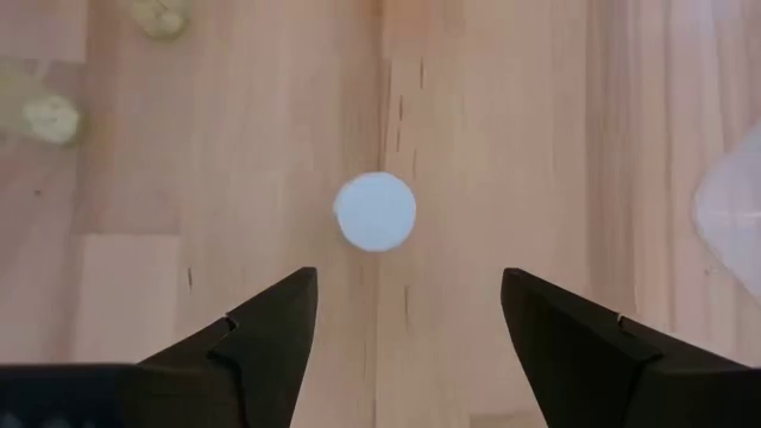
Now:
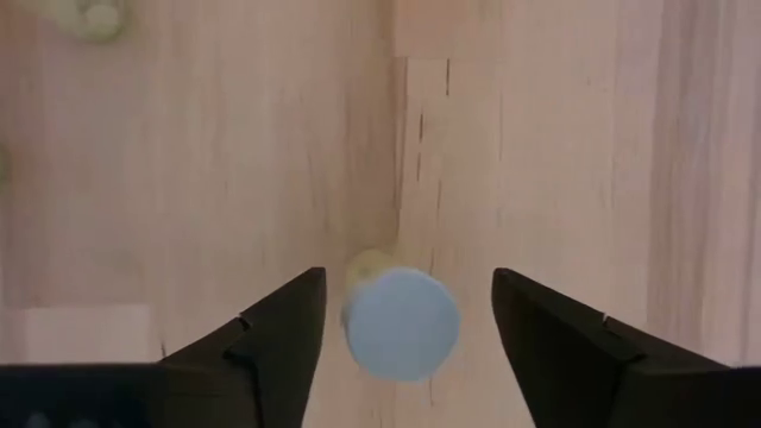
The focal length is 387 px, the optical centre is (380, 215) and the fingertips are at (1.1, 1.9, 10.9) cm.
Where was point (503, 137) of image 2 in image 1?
[465, 121]
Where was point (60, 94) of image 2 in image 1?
[133, 75]
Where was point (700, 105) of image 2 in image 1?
[621, 102]
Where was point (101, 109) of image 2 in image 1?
[162, 87]
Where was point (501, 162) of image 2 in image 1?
[463, 139]
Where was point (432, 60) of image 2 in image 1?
[409, 60]
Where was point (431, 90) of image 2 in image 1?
[409, 84]
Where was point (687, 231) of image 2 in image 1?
[617, 198]
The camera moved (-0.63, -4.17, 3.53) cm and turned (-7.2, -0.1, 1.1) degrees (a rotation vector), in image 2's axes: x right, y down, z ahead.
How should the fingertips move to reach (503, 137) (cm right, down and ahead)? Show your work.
In image 1: (465, 121)
Lens distortion: small
Without the rotation = (465, 121) rotated by (7.2, 0.1, -1.1) degrees = (467, 66)
Parallax in y = 66 − 137 = -71 px
Pixels from centre = 66 − 215 = -149 px
Depth = (focal length × move down − pixels from centre × move ahead) / parallax = (387 × (-4.17) − (-149) × 3.53) / (-71) = (-1613.79 − (-525.97)) / (-71) = -1087.82 / (-71) = 15.3 cm
Right of the camera = (x − centre x) × depth / focal length = (503 − 380) × 15.3 / 387 = 4.9 cm
Down from the camera = (y − centre y) × depth / focal length = (137 − 215) × 15.3 / 387 = -3.1 cm
From the fingertips = (right, down, depth) − fingertips = (4.9, -3.1, 15.3) − (1.1, 1.9, 10.9) = (3.8, -5.0, 4.4) cm
Is that point where the fingertips would close? no
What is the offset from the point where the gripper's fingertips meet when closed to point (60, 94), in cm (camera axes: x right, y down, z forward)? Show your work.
In image 1: (133, 75)
Lens distortion: small
Without the rotation = (133, 75) rotated by (7.2, 0.1, -1.1) degrees = (117, 22)
Parallax in y = 22 − 94 = -72 px
Pixels from centre = 22 − 215 = -193 px
Depth = (focal length × move down − pixels from centre × move ahead) / parallax = (387 × (-4.17) − (-193) × 3.53) / (-72) = (-1613.79 − (-681.29)) / (-72) = -932.5 / (-72) = 13.0 cm
Right of the camera ≈ -10.9 cm
Down from the camera ≈ -4.1 cm
From the fingertips = (right, down, depth) − fingertips = (-10.9, -4.1, 13.0) − (1.1, 1.9, 10.9) = (-12.0, -6.0, 2.1) cm
Is that point where the fingertips would close? no
